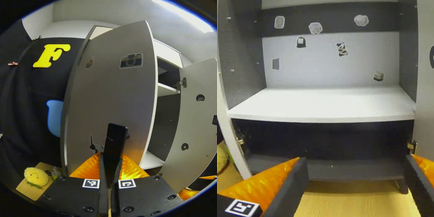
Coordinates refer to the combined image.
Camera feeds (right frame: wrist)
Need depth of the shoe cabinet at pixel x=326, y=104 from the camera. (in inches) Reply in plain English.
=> The shoe cabinet at pixel x=326, y=104 lies at roughly 18 inches from the camera.
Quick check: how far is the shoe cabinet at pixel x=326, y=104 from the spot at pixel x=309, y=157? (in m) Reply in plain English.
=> The segment joining the shoe cabinet at pixel x=326, y=104 and the spot at pixel x=309, y=157 has a length of 0.18 metres.
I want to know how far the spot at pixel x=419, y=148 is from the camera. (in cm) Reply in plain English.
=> From where the picture was taken, the spot at pixel x=419, y=148 is about 34 centimetres away.
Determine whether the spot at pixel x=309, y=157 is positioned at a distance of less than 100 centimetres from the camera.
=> Yes
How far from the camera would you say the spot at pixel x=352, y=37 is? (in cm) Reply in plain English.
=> The distance between the lens and the spot at pixel x=352, y=37 is 53 centimetres.
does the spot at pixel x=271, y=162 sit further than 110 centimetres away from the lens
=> No
